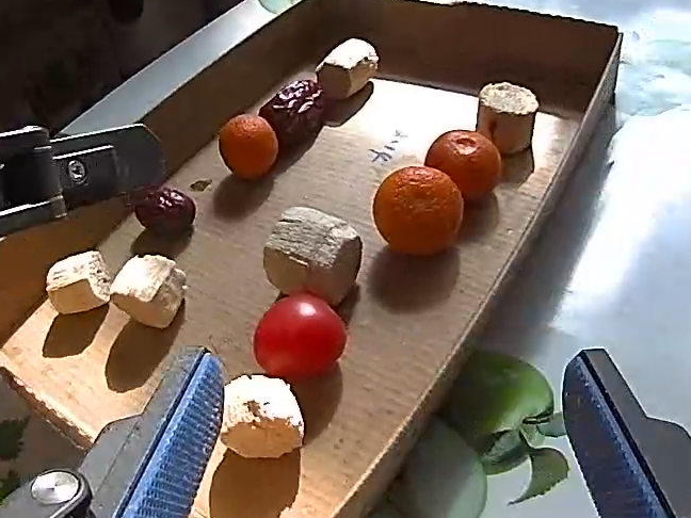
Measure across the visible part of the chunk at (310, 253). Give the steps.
Actual size ~ 3.7 cm
Edges: (265, 242), (359, 266)
Apparent size = sqrt((359 - 265)**2 + (266 - 242)**2) = 97 px
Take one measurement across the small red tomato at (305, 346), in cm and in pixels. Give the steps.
Actual size ~ 2.9 cm
Edges: (268, 310), (328, 369)
Apparent size = sqrt((328 - 268)**2 + (369 - 310)**2) = 84 px
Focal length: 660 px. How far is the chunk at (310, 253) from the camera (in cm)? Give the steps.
Depth = focal length * actual size / apparent size = 660 * 3.7 / 97 = 25.2 cm
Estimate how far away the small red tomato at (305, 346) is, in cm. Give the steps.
Depth = focal length * actual size / apparent size = 660 * 2.9 / 84 = 22.8 cm
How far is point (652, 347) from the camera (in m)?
0.218
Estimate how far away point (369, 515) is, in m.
0.184
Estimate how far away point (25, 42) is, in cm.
136.2
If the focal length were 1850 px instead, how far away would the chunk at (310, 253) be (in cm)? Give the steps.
Depth = focal length * actual size / apparent size = 1850 * 3.7 / 97 = 70.6 cm
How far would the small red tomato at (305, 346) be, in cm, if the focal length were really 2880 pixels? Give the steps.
Depth = focal length * actual size / apparent size = 2880 * 2.9 / 84 = 99.4 cm
